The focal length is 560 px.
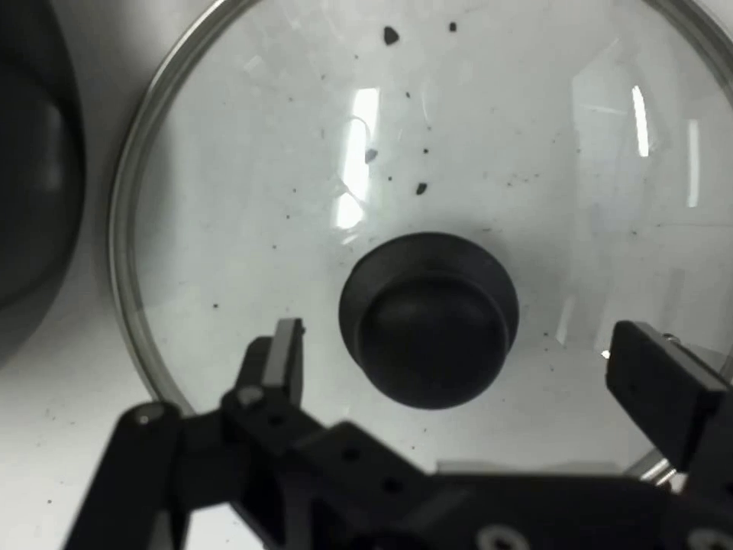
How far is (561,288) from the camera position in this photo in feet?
0.729

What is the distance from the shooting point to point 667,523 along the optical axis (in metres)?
0.078

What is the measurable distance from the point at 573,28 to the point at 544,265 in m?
0.084

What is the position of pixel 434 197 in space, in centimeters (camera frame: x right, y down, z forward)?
(2.6, -2.9, 21.4)

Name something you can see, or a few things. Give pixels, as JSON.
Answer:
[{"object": "glass lid", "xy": [256, 253]}]

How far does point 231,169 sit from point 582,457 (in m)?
0.191

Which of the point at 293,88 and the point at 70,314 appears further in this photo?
the point at 70,314

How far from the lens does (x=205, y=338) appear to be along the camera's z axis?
0.791 feet

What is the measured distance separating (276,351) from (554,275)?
12.9 centimetres

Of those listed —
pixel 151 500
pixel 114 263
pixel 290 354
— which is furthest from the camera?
pixel 114 263

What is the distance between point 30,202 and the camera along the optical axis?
156 millimetres

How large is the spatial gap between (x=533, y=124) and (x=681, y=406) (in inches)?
4.38

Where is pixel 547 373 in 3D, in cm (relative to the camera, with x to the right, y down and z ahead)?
(7.5, 4.1, 23.4)

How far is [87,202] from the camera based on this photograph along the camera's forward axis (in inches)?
8.83

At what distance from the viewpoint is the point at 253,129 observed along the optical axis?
8.24 inches

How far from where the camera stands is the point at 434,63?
0.197 m

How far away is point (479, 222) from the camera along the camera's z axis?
0.708 feet

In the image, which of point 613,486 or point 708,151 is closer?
point 613,486
